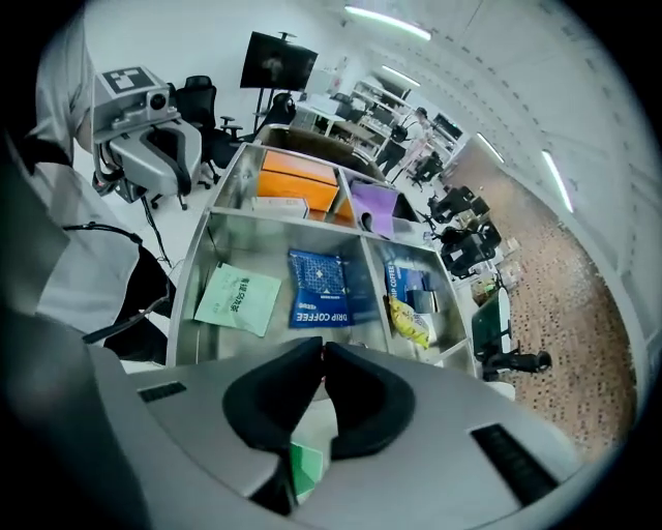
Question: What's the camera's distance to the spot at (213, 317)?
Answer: 162mm

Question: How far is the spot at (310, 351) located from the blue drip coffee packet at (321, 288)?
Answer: 155mm

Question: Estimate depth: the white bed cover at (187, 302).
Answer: not visible

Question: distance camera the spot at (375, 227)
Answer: 263mm

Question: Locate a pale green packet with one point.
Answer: (241, 297)

